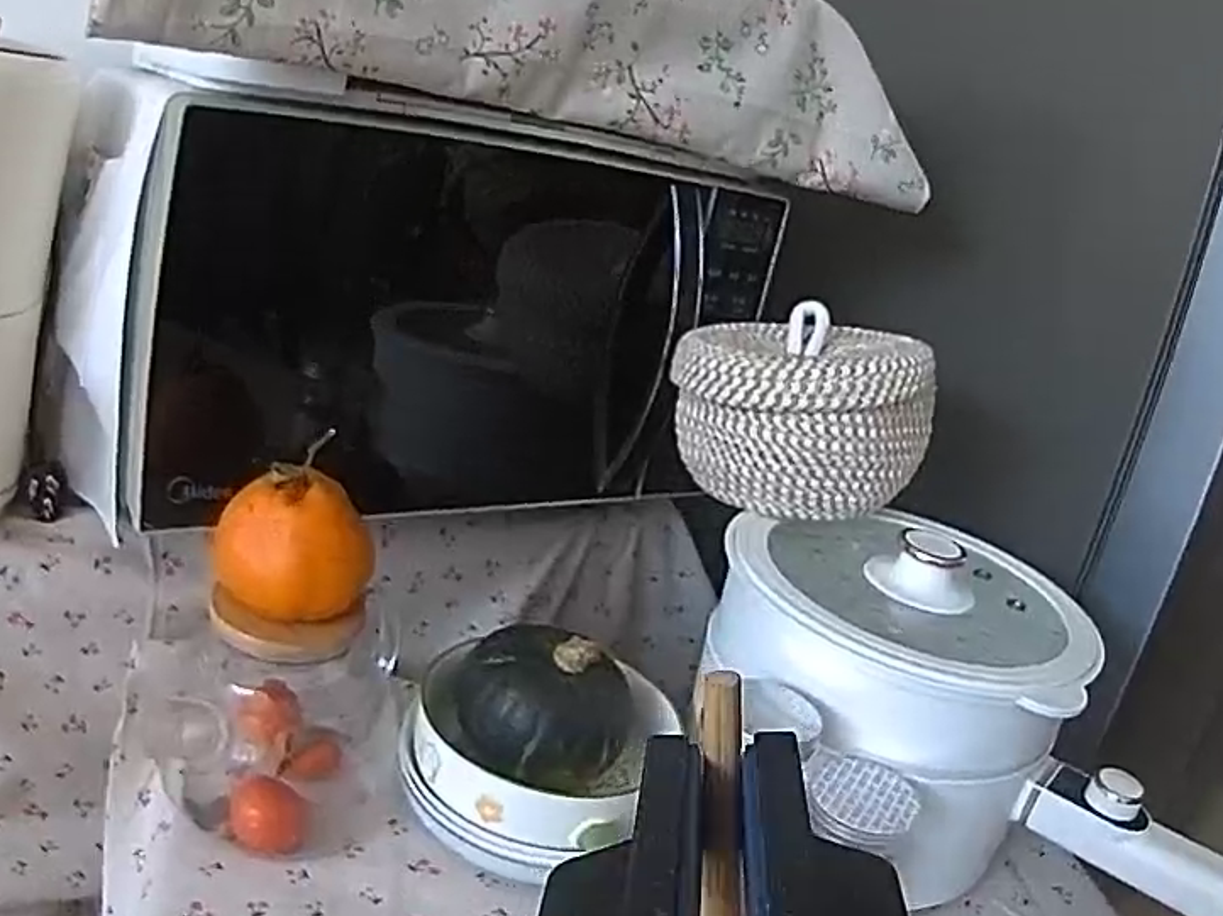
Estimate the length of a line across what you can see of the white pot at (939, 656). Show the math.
True size ≈ 20.6 cm
Edge pixels: (723, 592), (1034, 774)
Apparent size = √((1034 − 723)² + (774 − 592)²) = 360 px
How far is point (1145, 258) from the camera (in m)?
0.748
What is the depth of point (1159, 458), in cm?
75.3
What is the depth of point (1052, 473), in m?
0.818
